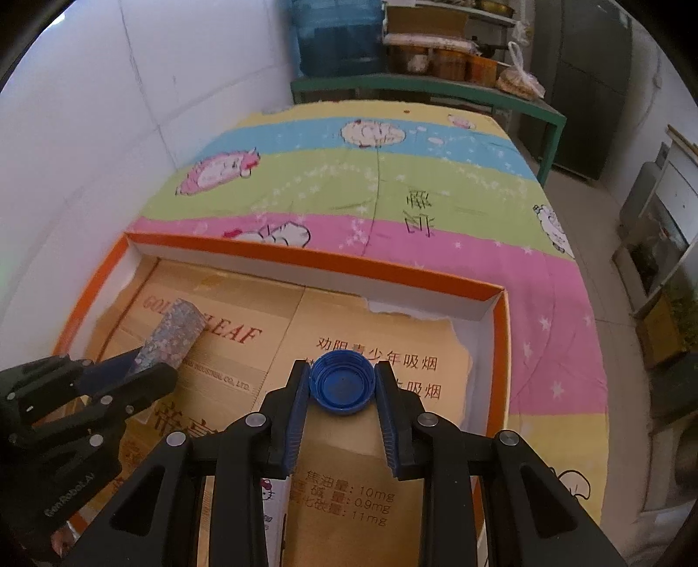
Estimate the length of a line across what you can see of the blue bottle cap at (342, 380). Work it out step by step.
Actual size ≈ 3.1 cm
Edges: (342, 349), (342, 415)
Apparent size = 415 - 349 = 66 px
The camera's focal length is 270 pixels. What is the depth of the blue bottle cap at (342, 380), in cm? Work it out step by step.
Distance = focal length * actual size / apparent size = 270 * 3.1 / 66 = 12.7 cm
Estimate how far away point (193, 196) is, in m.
0.26
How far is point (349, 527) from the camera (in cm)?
8.9
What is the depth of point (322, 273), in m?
0.15
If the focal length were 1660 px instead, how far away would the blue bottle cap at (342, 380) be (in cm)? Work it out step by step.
Distance = focal length * actual size / apparent size = 1660 * 3.1 / 66 = 78.0 cm
